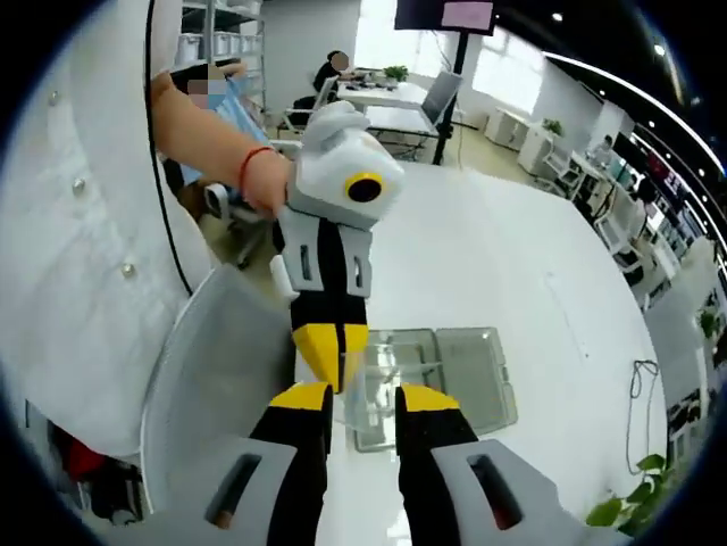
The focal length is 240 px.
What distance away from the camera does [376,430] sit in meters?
0.266

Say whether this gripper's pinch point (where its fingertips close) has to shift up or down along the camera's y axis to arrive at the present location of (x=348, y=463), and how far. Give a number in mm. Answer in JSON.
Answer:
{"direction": "down", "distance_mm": 172}

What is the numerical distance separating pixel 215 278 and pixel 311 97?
8.293 ft

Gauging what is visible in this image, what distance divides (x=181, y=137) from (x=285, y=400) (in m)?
0.322

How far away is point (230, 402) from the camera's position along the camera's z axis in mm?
222

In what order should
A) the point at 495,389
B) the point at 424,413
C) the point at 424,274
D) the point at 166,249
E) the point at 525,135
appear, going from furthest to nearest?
the point at 525,135 → the point at 424,274 → the point at 495,389 → the point at 166,249 → the point at 424,413

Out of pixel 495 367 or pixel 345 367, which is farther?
pixel 495 367

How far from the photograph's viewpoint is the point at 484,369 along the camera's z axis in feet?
1.008

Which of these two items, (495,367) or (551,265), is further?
(551,265)

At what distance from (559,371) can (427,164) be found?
723 mm

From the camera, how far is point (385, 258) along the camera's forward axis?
0.454 m

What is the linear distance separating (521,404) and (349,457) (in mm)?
279

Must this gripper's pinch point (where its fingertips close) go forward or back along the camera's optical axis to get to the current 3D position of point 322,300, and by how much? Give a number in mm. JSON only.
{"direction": "forward", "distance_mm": 26}

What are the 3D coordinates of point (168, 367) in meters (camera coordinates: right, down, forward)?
(-0.187, 0.085, 0.161)

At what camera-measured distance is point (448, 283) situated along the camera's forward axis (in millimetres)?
429

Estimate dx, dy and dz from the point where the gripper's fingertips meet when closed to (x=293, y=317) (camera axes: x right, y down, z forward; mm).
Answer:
(-50, -36, 23)

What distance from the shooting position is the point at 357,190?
0.487 ft

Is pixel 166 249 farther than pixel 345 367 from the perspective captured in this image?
Yes

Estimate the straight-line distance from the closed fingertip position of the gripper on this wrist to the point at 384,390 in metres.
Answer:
0.199

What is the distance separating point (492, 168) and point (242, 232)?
117.81 inches

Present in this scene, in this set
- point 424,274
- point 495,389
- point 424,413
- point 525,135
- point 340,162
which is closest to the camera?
point 424,413

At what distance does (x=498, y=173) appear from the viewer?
2.554 metres

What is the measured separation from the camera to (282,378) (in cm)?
31.3

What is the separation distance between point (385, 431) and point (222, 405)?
0.204m

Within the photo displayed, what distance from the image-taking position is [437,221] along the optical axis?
543 mm

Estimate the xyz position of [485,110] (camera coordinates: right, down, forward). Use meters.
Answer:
(2.383, -3.296, 3.443)

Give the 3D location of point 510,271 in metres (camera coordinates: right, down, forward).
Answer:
(0.325, -0.016, 0.466)
